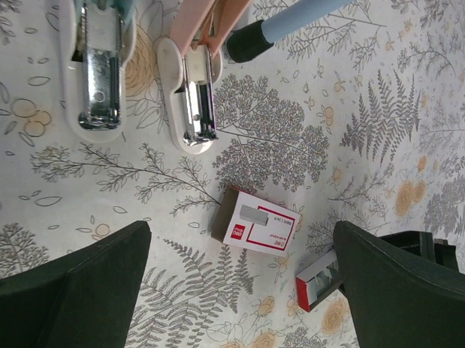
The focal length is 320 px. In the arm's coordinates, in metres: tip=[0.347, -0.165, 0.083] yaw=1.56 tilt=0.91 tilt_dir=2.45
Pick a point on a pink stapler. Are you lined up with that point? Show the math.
Pink stapler: pixel (189, 56)
Spot straight below the gripper: (172, 194)
Error right in the image ≈ 0.002 m
Error up in the image ≈ 0.080 m
Image right, in the arm's axes = (cos(yaw), sin(yaw)) = (cos(1.56), sin(1.56)) = (0.011, 1.000)
Image up, in the arm's axes = (-sin(yaw), cos(yaw)) = (-1.000, 0.011)
Move = error right · image right + error up · image up = 0.002 · (0.011, 1.000) + 0.080 · (-1.000, 0.011) = (-0.080, 0.003) m
Goal = tip + move = (0.347, -0.165) + (-0.080, 0.003) = (0.267, -0.162) m
Length of the move = √((-0.080)² + 0.003²) = 0.080 m
Lined up (within 0.02 m)? 0.080 ≥ 0.02, so no
